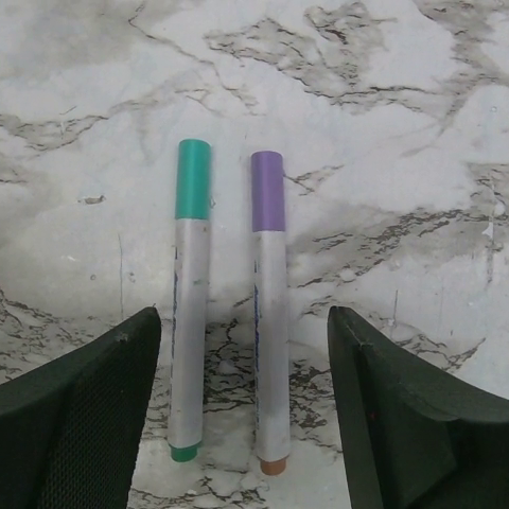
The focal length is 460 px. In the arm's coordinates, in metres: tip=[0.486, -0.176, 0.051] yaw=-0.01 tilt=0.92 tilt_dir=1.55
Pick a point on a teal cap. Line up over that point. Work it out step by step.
Teal cap: at (194, 151)
Going straight down, the gripper lands at: (246, 310)
Gap right in the image ≈ -0.020 m
Gap up in the image ≈ 0.062 m
Image right, in the arm's axes = (cos(yaw), sin(yaw)) = (cos(-0.01), sin(-0.01)) = (1.000, -0.010)
Image up, in the arm's axes = (-sin(yaw), cos(yaw)) = (0.010, 1.000)
Move = gap right * image right + gap up * image up = -0.020 * (1.000, -0.010) + 0.062 * (0.010, 1.000) = (-0.019, 0.062) m
Target = tip + move = (0.486, -0.176) + (-0.019, 0.062) = (0.467, -0.114) m
Length of the move = sqrt((-0.019)^2 + 0.062^2) = 0.065 m
Lined up to begin with (within 0.02 m)? 0.065 >= 0.02, so no
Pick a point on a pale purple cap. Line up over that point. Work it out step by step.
Pale purple cap: at (269, 222)
Going straight down, the gripper lands at: (246, 310)
Gap right in the image ≈ 0.009 m
Gap up in the image ≈ 0.034 m
Image right, in the arm's axes = (cos(yaw), sin(yaw)) = (cos(-0.01), sin(-0.01)) = (1.000, -0.010)
Image up, in the arm's axes = (-sin(yaw), cos(yaw)) = (0.010, 1.000)
Move = gap right * image right + gap up * image up = 0.009 * (1.000, -0.010) + 0.034 * (0.010, 1.000) = (0.009, 0.034) m
Target = tip + move = (0.486, -0.176) + (0.009, 0.034) = (0.495, -0.142) m
Length of the move = sqrt(0.009^2 + 0.034^2) = 0.035 m
Lined up to begin with (within 0.02 m)? 0.035 >= 0.02, so no
